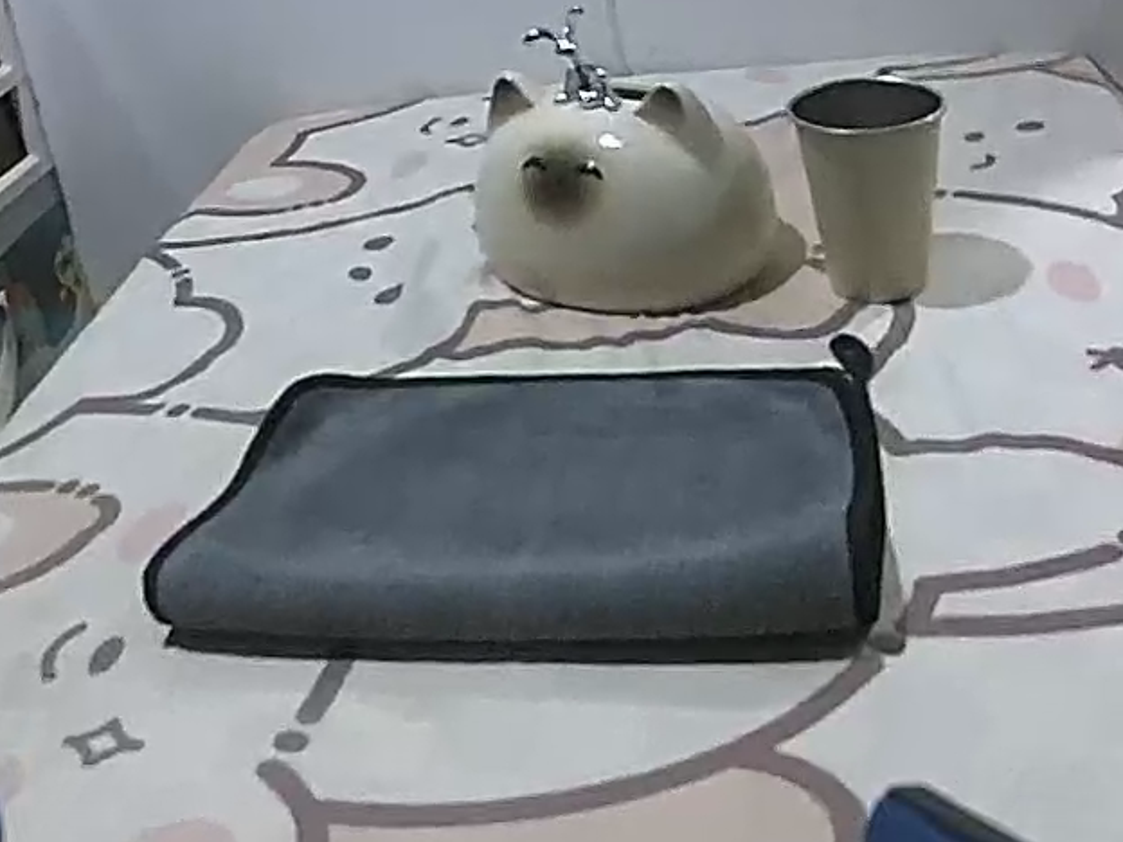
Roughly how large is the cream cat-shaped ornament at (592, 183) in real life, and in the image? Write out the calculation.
True size ≈ 17.6 cm
Edge pixels: (489, 124), (756, 279)
Size in pixels = √((756 - 489)² + (279 - 124)²) = 309 px
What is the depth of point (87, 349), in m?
0.839
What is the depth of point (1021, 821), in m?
0.395
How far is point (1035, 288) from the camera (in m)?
0.662
